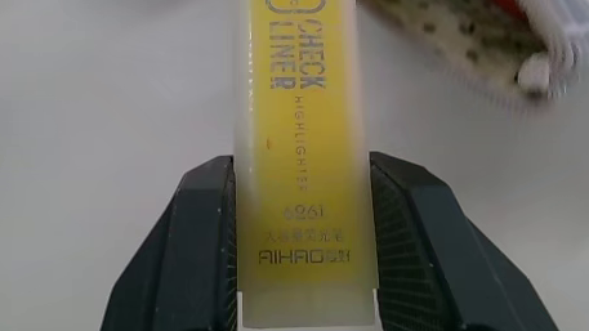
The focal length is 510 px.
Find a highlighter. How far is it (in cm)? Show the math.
Position in the image: (306, 250)
Endpoints: (236, 77), (358, 73)
Span in the image = √((358 - 236)² + (77 - 73)²) = 122 px
Physical span ≈ 2.2 cm
Depth = focal length × physical span / span in the image = 510 × 2.2 / 122 = 9.2 cm
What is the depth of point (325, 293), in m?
0.085
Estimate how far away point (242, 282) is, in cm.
8.6
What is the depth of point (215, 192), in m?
0.077
